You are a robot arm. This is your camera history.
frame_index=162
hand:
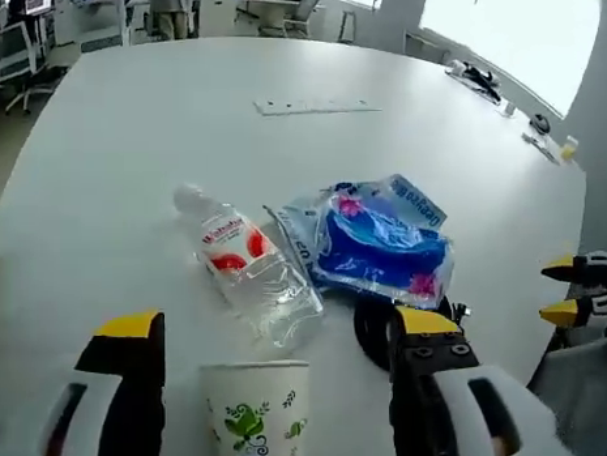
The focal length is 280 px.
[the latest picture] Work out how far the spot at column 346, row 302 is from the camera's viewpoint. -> 25.8 cm
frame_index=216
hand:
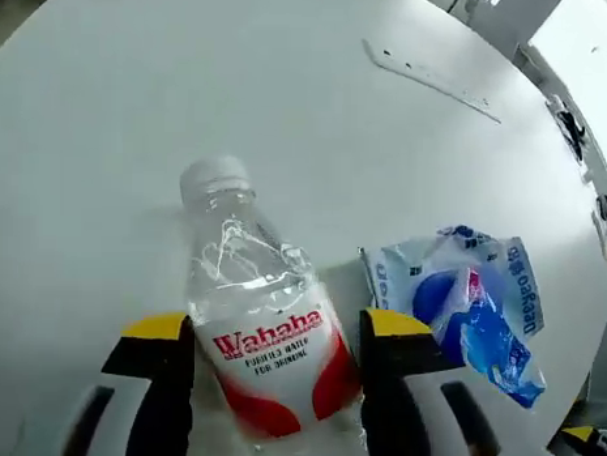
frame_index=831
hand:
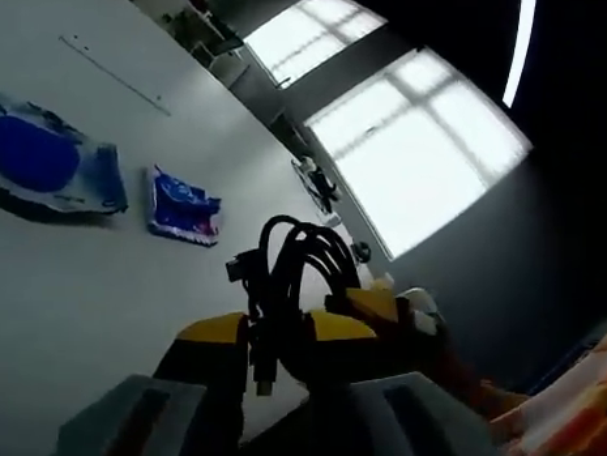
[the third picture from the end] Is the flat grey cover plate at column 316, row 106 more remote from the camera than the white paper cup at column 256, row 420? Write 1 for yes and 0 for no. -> 1
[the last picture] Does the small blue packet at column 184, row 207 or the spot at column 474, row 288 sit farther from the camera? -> the spot at column 474, row 288
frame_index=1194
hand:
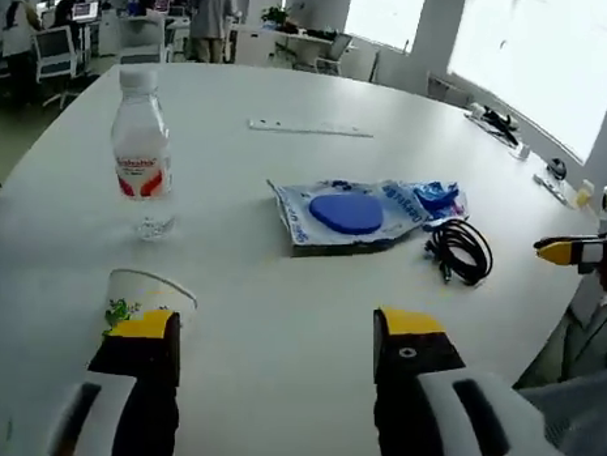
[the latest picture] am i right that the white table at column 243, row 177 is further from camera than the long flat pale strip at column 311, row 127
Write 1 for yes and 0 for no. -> 0
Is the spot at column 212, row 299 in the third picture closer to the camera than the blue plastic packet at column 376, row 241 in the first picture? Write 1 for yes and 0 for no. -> 0
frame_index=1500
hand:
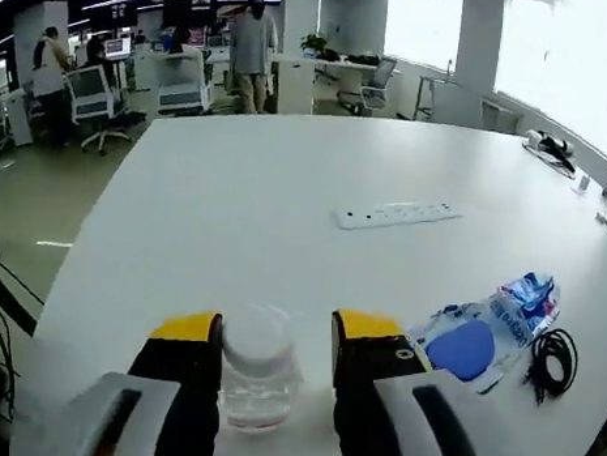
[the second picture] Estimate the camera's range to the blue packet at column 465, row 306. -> 12.6 cm
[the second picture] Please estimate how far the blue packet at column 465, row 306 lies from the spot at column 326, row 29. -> 31.6 cm
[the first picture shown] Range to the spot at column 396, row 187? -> 36.5 cm
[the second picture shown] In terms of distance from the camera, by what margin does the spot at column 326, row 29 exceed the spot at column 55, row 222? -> 15.7 cm
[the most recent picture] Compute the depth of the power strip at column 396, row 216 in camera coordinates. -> 49.2 cm
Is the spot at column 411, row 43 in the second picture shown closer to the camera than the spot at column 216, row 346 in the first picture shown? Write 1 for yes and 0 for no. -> 0
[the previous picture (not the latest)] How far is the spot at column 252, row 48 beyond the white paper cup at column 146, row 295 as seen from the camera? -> 248.9 cm
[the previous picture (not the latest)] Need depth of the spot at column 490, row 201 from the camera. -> 53.6 cm
